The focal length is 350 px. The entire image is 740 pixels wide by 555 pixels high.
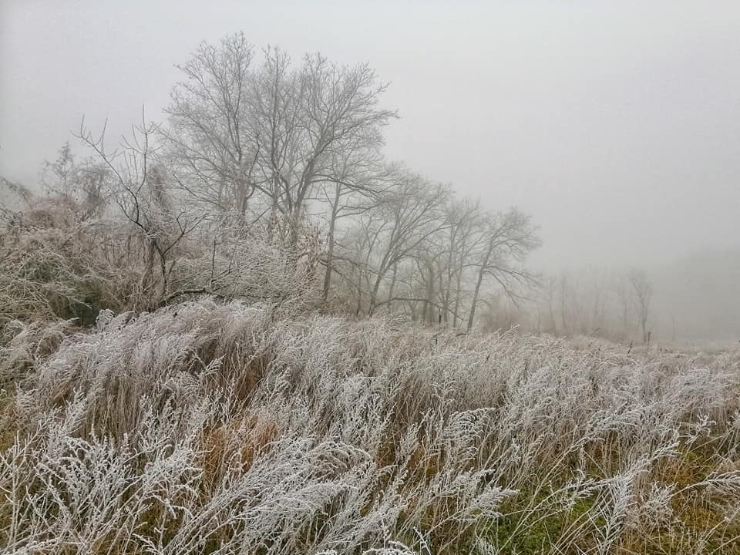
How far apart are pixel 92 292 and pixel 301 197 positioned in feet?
39.6

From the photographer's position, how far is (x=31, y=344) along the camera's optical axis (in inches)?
118

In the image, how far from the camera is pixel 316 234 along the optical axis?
9.47 metres

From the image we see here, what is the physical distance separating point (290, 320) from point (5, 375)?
121 inches

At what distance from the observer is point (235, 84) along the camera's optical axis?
50.2 ft

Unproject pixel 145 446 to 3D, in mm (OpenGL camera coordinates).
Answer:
(-1253, -943, -1951)

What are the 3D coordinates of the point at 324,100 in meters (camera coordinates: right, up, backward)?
(-2.12, 8.32, -16.47)

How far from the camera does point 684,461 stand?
281 cm

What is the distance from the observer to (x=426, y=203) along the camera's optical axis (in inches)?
946

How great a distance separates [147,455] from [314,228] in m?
8.04

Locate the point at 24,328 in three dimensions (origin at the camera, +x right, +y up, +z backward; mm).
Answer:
(-3143, -466, -3182)

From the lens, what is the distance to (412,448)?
226 cm

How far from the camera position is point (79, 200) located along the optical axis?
23.6 ft

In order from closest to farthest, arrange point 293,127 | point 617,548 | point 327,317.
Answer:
point 617,548, point 327,317, point 293,127

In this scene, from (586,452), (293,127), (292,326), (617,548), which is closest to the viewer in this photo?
(617,548)

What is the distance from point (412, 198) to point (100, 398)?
21758 mm

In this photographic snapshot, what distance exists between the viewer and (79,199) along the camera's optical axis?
7418 mm

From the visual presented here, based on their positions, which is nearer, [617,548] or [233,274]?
[617,548]

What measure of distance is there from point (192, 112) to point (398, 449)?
17675mm

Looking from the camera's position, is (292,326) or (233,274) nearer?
(292,326)

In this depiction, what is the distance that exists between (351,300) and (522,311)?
1390cm

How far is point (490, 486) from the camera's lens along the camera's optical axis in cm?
221

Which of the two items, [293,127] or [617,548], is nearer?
[617,548]
